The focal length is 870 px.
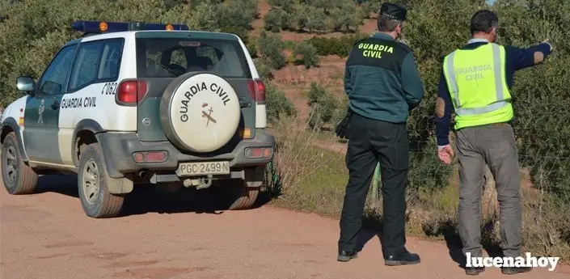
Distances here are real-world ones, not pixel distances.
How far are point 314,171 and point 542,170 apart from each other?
3.59 metres

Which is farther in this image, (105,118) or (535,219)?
(105,118)

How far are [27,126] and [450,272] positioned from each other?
6.29 meters

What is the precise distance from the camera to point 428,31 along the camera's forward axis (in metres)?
12.9

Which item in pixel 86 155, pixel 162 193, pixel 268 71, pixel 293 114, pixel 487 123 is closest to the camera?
pixel 487 123

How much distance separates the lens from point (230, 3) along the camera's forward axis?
215 ft

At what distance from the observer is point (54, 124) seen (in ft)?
33.3

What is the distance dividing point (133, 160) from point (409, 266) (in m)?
3.09

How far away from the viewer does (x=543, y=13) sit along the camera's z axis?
493 inches

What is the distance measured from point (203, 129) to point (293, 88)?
38230mm

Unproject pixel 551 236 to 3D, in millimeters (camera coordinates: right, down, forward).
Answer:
(2180, 795, 7102)

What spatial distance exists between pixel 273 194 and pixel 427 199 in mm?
1916

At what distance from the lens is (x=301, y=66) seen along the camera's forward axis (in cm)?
5312

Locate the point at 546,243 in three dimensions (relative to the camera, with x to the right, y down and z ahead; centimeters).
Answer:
(215, 85, 712)

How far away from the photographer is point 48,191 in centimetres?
1172

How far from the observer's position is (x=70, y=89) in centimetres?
996

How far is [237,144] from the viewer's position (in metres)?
9.15

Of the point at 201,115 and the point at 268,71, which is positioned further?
the point at 268,71

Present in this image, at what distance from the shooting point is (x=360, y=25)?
6650cm

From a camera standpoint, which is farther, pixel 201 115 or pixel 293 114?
pixel 293 114

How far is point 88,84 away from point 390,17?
4.03m

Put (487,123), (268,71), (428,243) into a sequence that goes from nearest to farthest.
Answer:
(487,123), (428,243), (268,71)

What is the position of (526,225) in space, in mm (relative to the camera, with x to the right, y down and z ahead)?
(2078, 737, 7449)
